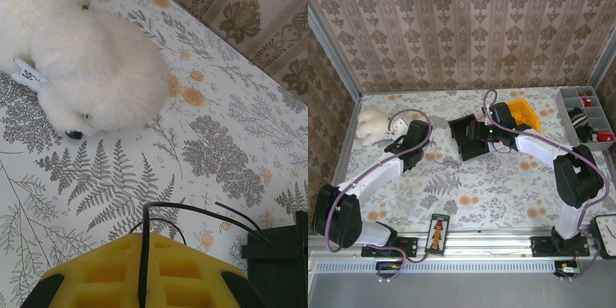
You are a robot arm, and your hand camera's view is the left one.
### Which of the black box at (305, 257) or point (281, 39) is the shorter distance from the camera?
the black box at (305, 257)

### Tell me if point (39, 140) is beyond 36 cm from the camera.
no

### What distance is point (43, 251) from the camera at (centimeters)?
20.8 cm

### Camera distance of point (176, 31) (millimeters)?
380 mm

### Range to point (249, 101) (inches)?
15.0 in

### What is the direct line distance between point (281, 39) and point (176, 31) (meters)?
0.168 m

